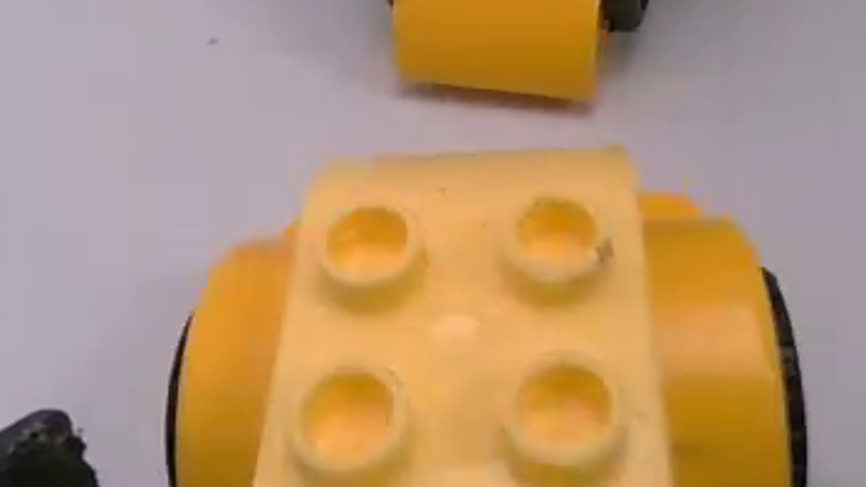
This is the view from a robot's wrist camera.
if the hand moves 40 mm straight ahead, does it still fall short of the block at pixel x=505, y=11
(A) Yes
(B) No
A
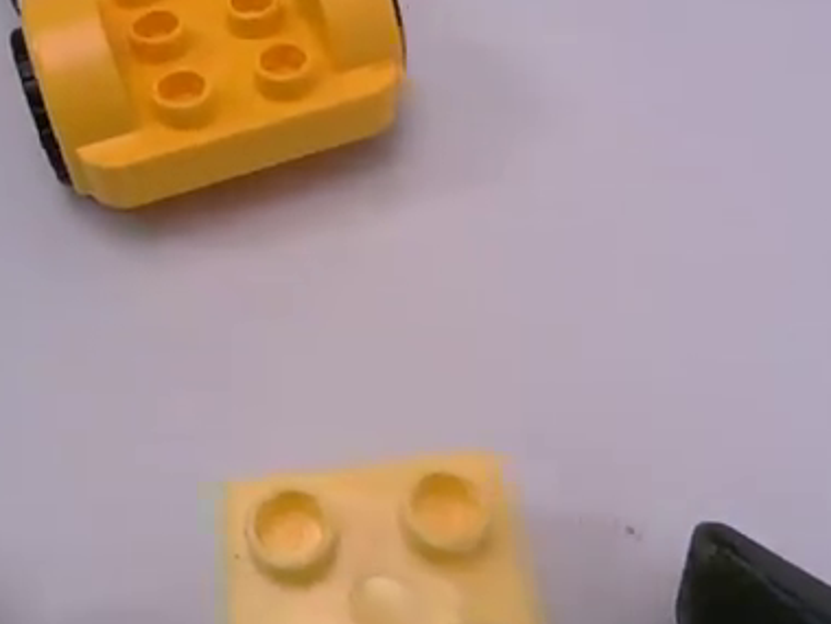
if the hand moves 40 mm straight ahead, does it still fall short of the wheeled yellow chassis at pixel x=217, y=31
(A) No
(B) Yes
B
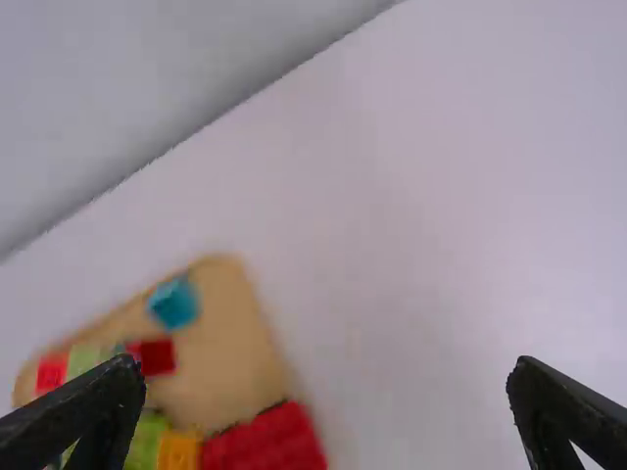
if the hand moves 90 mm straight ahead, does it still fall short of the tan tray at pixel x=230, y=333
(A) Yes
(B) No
A
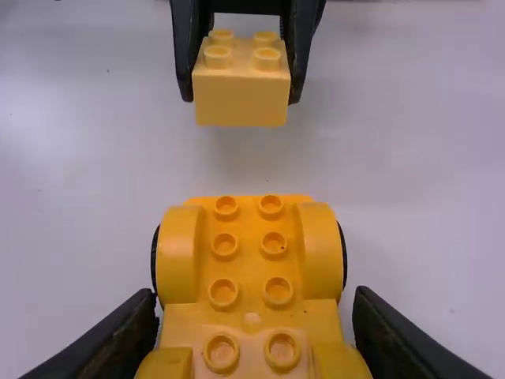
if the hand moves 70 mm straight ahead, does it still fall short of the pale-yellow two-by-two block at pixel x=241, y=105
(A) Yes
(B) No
B
